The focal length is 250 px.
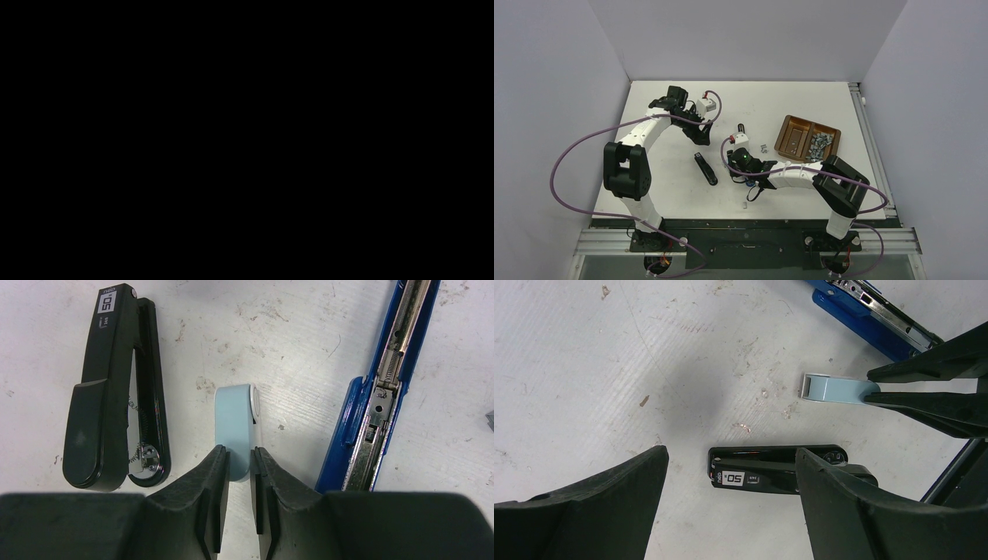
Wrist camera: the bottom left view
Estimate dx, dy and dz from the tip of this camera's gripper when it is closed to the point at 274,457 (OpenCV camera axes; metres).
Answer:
(0.024, 0.010, 0.036)

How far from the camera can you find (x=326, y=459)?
173 mm

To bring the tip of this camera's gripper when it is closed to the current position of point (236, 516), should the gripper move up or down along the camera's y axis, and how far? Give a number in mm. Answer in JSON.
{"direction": "down", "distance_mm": 54}

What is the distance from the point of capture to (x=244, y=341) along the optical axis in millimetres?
195

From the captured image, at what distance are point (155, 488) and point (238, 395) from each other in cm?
10.7

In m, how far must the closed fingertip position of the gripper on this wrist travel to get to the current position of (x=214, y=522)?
0.056

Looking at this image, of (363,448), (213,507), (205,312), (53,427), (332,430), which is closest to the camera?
(213,507)

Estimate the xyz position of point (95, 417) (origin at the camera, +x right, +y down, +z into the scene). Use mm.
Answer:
(-86, -1, 145)

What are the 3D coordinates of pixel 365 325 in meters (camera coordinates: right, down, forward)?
(0.085, -0.066, 0.178)

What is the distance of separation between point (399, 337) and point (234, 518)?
164 millimetres

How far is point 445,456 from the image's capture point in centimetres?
16.3

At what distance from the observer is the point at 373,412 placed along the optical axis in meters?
0.150

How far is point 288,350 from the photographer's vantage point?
0.616ft

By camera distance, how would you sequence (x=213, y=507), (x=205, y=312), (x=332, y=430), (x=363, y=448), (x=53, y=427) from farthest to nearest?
1. (x=53, y=427)
2. (x=205, y=312)
3. (x=332, y=430)
4. (x=363, y=448)
5. (x=213, y=507)

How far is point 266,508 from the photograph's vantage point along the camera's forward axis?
8.7 centimetres

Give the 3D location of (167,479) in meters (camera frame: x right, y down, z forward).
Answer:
(-0.062, 0.047, 0.201)

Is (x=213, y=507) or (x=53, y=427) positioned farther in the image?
(x=53, y=427)

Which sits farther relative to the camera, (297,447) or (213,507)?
(297,447)

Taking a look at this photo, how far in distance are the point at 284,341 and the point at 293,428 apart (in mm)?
65

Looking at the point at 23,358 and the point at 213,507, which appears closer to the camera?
the point at 213,507

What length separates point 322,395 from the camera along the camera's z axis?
0.594 feet

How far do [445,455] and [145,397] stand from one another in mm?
215

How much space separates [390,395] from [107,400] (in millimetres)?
168

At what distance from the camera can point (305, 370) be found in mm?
184

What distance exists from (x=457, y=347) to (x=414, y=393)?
0.133 feet

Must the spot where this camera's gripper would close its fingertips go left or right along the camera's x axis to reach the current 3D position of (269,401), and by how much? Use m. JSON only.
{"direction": "right", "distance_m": 0.022}

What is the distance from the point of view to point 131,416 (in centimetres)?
17.3
